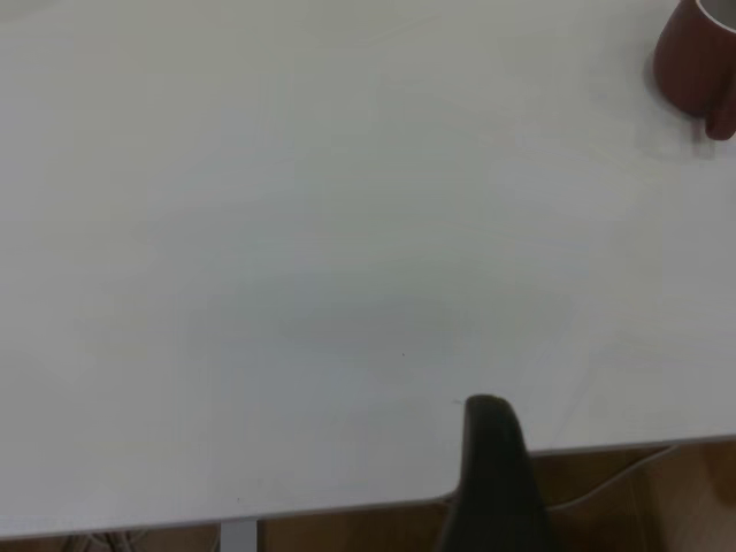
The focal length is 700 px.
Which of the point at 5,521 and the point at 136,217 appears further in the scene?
the point at 136,217

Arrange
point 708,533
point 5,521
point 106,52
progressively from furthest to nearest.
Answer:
point 708,533, point 106,52, point 5,521

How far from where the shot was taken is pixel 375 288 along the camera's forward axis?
51.5 cm

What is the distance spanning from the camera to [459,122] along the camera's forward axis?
1.894 ft

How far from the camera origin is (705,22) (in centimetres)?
49.8

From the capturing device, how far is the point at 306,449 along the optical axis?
46.5 centimetres

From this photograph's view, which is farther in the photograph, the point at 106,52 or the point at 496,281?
the point at 106,52

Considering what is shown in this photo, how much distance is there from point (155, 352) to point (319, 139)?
0.21 metres

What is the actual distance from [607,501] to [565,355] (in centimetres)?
81.3

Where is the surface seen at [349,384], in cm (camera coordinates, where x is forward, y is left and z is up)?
(48.4, 1.8, -6.9)

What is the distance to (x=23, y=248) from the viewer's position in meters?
0.53

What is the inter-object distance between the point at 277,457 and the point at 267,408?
34mm

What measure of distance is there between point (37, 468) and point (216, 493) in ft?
0.39

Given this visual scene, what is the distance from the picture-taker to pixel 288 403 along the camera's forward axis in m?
0.48

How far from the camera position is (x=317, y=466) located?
460mm

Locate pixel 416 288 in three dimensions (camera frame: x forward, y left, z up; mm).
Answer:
(514, -30, -3)

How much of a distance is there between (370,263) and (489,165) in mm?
128

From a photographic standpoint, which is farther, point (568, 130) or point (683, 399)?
point (568, 130)

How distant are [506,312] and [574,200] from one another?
0.362ft

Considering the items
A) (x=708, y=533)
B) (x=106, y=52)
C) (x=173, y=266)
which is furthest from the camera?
(x=708, y=533)

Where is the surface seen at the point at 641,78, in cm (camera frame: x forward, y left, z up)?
(59.2, -22.1, 17.2)

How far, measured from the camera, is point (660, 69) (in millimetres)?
574

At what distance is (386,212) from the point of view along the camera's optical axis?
54.2cm
